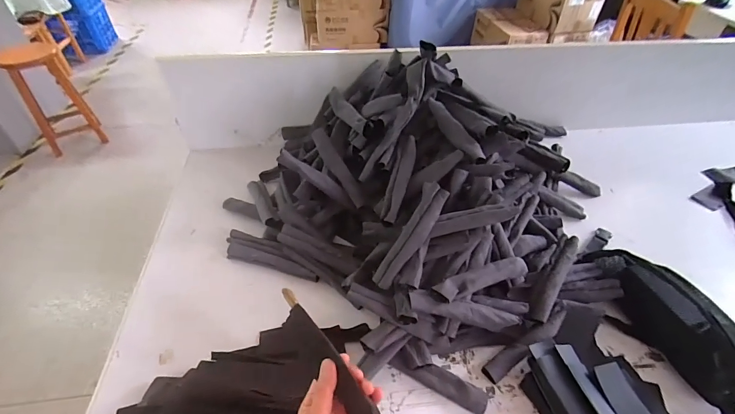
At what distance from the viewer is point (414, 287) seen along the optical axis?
21.77 inches

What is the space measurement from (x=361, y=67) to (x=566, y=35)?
79.33 inches

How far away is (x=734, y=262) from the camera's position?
79.7 centimetres

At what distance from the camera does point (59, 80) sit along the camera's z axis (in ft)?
7.08

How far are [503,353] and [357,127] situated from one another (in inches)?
18.09

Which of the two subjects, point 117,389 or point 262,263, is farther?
point 262,263

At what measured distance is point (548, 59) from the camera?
79.17 inches

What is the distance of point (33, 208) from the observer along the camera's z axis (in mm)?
1808

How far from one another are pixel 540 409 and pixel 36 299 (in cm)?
189.1

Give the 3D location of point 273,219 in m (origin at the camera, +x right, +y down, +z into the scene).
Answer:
(-0.188, 0.025, 0.707)

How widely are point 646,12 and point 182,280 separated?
1.90 meters

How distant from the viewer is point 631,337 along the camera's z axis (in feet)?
2.00

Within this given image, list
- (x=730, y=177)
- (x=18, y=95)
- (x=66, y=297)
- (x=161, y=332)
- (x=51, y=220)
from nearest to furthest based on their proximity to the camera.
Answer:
1. (x=161, y=332)
2. (x=730, y=177)
3. (x=66, y=297)
4. (x=51, y=220)
5. (x=18, y=95)

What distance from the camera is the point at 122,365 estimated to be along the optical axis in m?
0.55

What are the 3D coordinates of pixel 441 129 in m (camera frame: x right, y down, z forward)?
(0.142, -0.147, 0.678)

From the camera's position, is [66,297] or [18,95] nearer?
[66,297]

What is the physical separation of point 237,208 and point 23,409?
1316 millimetres

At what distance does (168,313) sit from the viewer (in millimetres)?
624

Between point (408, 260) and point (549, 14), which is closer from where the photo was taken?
point (408, 260)

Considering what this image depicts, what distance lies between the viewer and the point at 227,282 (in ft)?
2.24

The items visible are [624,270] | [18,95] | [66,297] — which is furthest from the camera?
[18,95]

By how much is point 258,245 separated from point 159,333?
0.711 feet

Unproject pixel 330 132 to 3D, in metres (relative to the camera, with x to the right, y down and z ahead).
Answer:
(-0.077, -0.154, 0.740)
